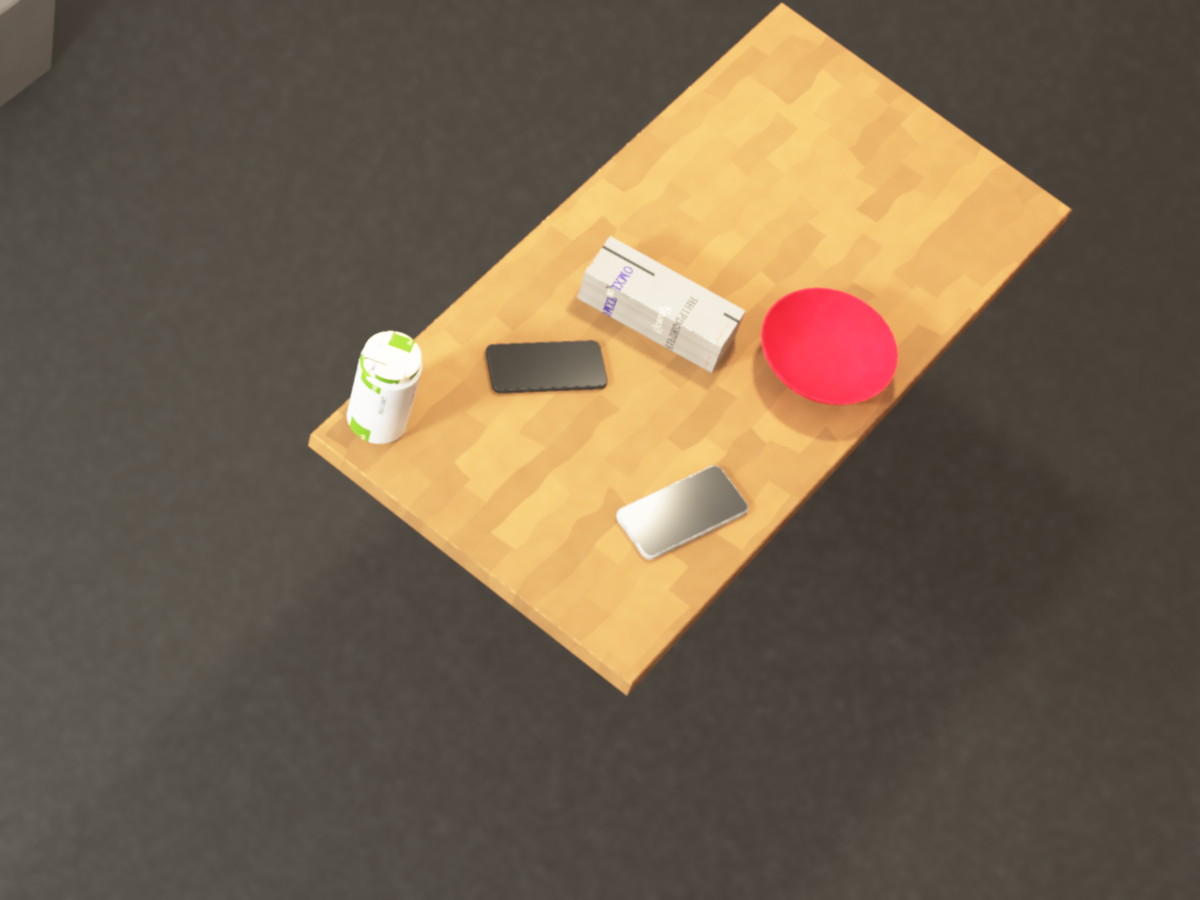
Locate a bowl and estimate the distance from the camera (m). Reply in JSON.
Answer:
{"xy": [829, 346], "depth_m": 3.877}

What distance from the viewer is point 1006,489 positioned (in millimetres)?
4612

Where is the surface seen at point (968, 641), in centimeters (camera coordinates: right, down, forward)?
(54.7, 28.4, 444.8)

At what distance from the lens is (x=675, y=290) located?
3808 millimetres

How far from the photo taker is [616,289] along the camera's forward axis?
12.440 ft

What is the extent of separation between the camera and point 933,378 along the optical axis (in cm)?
470.1

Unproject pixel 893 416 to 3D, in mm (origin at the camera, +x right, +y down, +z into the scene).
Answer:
(455, -52, 4646)

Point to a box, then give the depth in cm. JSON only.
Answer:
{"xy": [660, 304], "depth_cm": 379.1}

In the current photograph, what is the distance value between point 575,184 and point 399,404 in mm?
1250

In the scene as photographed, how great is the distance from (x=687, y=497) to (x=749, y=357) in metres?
0.24

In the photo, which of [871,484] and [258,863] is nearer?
[258,863]

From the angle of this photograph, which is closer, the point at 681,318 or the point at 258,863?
the point at 681,318

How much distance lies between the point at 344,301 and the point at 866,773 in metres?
1.07

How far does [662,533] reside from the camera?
366.5cm

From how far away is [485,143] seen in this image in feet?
15.69

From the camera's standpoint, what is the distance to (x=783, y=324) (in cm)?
386.1

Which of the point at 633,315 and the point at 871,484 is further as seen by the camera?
the point at 871,484

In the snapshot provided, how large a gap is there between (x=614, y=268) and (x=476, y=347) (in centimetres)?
20.4

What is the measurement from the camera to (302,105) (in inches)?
187.03
